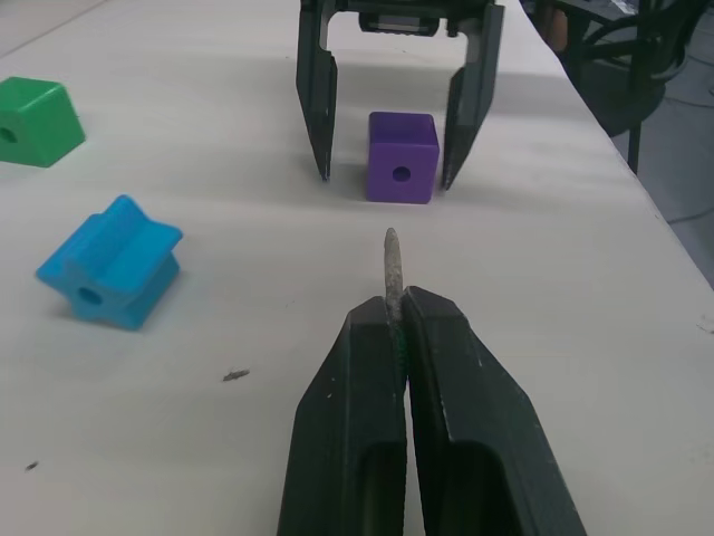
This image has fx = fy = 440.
Input: Pixel (223, 296) is how far from the camera, in mm? Roughly is fine.
Output: Approx. 144 millimeters
Input: Need to know if pixel (267, 195) is further from the camera than pixel (47, 374). (yes/no)
Output: Yes
Input: Depth estimate for pixel (354, 159), please. [mm] Roughly is fine.
Output: Approx. 207 millimeters
